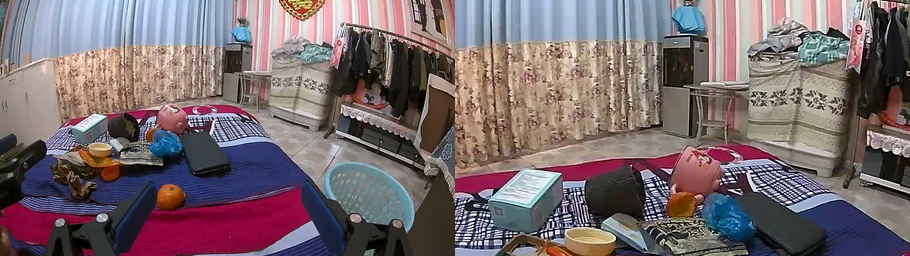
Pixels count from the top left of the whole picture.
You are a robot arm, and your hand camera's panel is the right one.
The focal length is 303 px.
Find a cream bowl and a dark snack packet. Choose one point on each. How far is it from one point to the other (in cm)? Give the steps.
Cream bowl: pixel (591, 242), depth ≈ 35.0 cm
Dark snack packet: pixel (695, 241), depth ≈ 32.6 cm
Gap in the image plane ≈ 12.1 cm
Depth gap = 35.0 - 32.6 = 2.4 cm
Distance = √(gap in the image plane² + depth gap²) = √(12.1² + 2.4²) = 12.3 cm
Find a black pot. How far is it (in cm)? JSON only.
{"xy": [615, 191], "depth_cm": 39.0}
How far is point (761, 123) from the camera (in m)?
2.156
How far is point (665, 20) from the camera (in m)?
2.990
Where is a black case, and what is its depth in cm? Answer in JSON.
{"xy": [783, 226], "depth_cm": 36.3}
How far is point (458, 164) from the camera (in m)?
2.057
